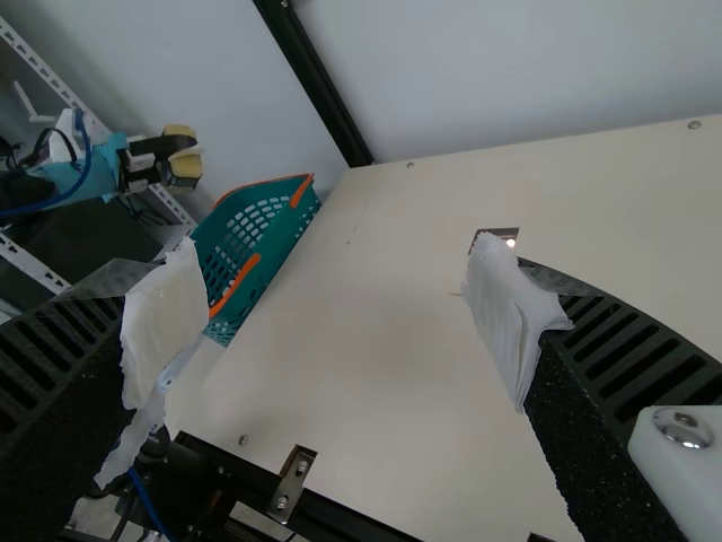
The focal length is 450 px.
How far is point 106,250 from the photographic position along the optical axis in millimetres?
1225

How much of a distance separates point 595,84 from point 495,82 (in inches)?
5.75

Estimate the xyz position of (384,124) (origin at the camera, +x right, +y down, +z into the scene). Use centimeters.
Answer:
(4.4, -28.9, 87.9)

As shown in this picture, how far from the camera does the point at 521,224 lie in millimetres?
610

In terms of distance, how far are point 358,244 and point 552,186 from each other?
314mm

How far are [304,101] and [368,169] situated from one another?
20.0 cm

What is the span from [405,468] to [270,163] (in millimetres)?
878

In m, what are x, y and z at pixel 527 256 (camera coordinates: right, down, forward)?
(0.212, -0.017, 0.568)

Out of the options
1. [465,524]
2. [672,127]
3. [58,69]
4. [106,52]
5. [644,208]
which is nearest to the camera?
[465,524]

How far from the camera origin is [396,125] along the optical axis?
2.850ft

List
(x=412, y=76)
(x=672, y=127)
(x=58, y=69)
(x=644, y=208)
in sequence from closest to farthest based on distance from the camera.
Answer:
(x=644, y=208) < (x=672, y=127) < (x=412, y=76) < (x=58, y=69)

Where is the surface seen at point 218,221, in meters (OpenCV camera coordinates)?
(-0.326, -0.109, 1.003)

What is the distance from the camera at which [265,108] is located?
991 millimetres

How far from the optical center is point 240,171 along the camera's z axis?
121.7 cm

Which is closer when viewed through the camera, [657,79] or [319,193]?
[657,79]

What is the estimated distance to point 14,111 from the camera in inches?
44.32

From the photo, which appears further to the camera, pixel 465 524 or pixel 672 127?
pixel 672 127

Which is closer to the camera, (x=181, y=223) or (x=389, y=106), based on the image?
(x=389, y=106)

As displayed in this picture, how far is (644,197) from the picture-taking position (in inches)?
21.30

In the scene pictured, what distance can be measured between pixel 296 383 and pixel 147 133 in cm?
102.4

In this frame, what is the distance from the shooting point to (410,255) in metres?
0.676

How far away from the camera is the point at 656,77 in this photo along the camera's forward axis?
60.6cm

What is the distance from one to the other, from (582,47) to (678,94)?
14.6 cm
